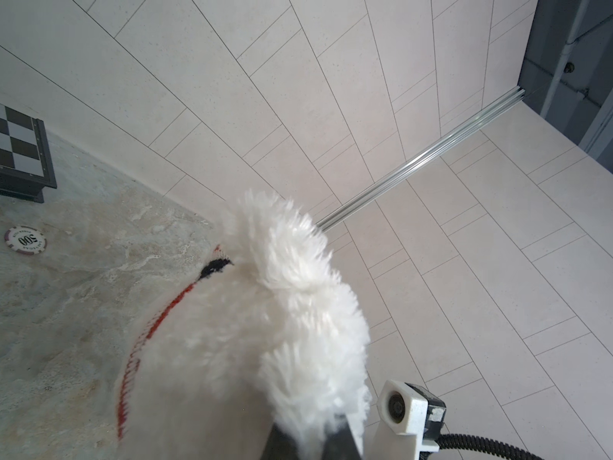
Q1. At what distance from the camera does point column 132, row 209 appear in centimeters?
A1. 52.9cm.

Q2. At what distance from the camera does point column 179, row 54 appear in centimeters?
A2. 47.1cm.

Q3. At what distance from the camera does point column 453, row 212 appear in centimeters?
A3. 77.4cm.

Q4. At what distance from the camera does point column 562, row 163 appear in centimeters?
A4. 68.9cm.

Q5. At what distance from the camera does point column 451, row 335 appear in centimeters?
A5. 66.2cm.

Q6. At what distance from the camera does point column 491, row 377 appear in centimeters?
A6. 59.4cm.

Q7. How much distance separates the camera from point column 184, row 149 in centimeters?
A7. 59.7cm.

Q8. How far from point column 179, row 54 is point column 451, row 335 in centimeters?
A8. 84.3cm.

